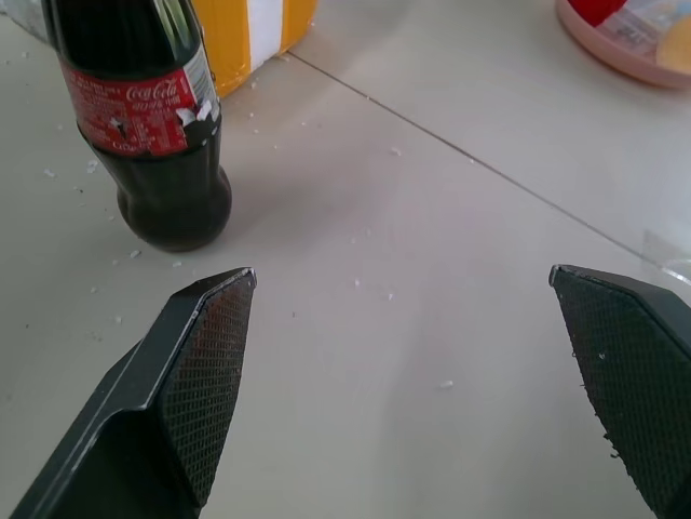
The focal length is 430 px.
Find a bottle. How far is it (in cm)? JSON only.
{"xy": [133, 54], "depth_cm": 13.7}
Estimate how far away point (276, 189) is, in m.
0.268
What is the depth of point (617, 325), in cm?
7.5
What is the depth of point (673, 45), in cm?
39.1
